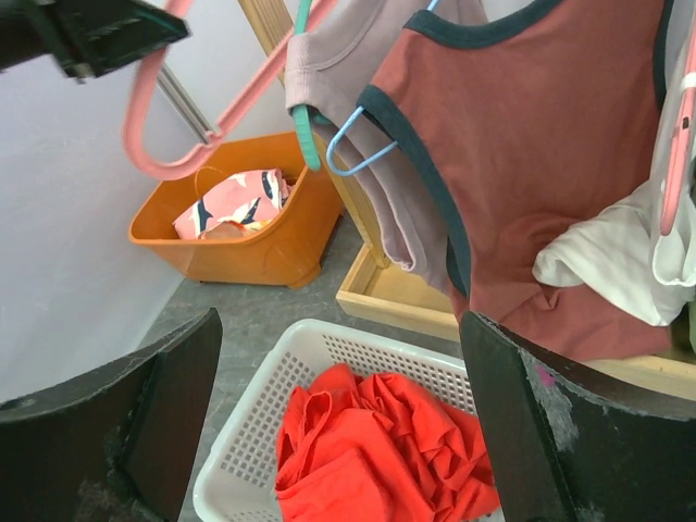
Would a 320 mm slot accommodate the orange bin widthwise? Nope
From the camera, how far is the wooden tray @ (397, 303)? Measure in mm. 611 mm
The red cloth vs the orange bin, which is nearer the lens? The red cloth
